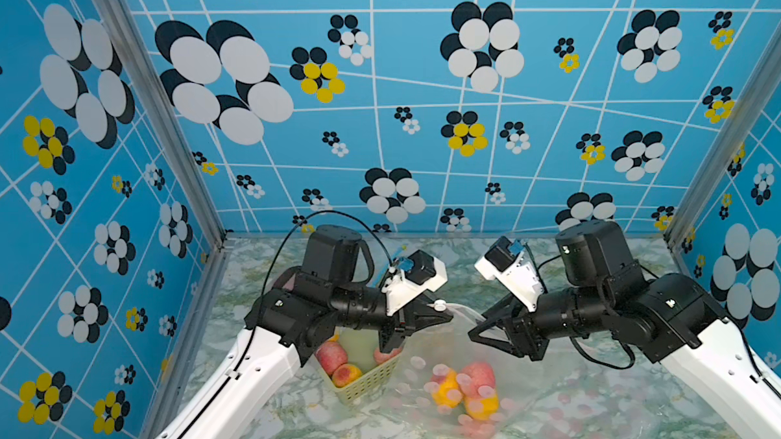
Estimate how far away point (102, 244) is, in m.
0.833
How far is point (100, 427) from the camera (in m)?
0.828
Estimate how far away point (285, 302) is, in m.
0.537
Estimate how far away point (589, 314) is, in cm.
54.4
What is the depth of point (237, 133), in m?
1.040
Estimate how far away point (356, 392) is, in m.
0.924
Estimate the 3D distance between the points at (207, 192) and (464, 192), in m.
0.626
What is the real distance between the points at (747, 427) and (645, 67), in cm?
75.5
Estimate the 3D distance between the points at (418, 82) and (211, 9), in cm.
39.6
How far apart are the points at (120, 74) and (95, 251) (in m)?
0.332
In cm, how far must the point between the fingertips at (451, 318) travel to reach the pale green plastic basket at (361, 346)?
37.3
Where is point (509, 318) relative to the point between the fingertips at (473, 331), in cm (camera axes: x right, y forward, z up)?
3.4, -8.2, 2.4
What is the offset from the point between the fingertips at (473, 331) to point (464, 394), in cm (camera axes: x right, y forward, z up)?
0.0, 13.6, -12.1
